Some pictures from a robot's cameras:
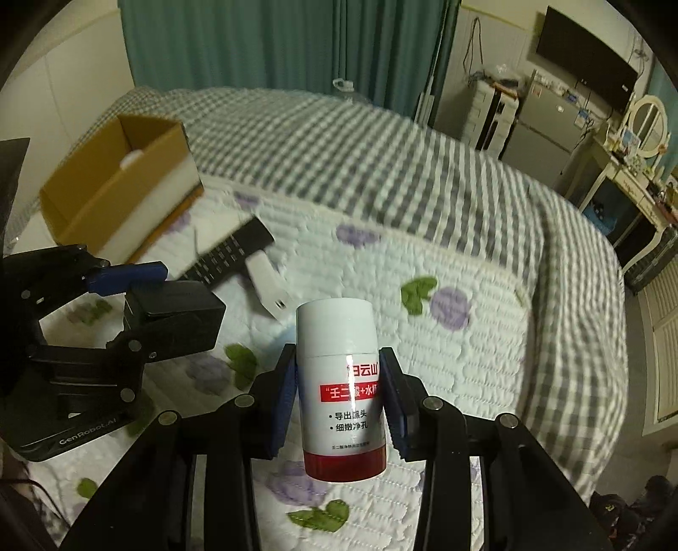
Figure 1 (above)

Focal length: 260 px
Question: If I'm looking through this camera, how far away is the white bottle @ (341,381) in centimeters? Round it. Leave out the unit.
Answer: 9

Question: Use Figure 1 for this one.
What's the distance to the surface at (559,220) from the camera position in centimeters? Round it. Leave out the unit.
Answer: 27

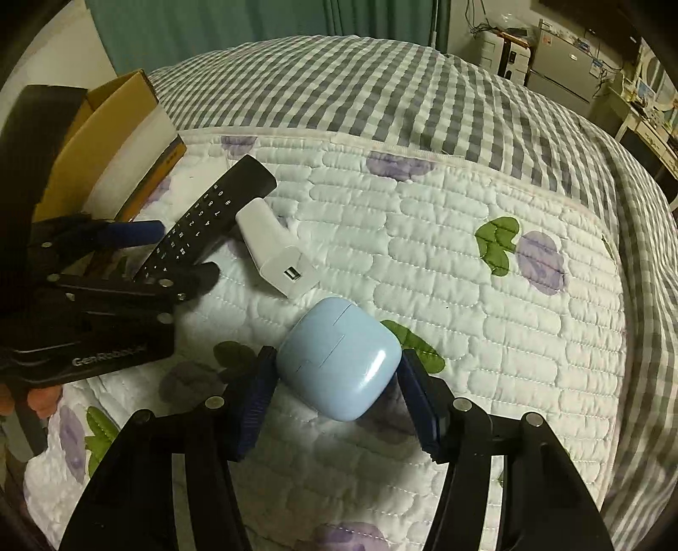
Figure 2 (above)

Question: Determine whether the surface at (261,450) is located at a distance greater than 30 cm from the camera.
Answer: no

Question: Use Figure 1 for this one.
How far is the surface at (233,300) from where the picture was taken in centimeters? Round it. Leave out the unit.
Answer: 24

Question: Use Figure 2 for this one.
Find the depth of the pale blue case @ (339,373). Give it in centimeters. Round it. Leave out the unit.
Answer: 10

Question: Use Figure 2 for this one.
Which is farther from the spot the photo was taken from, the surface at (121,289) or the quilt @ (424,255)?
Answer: quilt @ (424,255)

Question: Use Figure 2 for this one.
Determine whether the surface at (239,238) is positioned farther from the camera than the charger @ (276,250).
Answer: yes

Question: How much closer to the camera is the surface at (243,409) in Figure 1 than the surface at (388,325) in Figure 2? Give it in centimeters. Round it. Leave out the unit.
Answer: 7

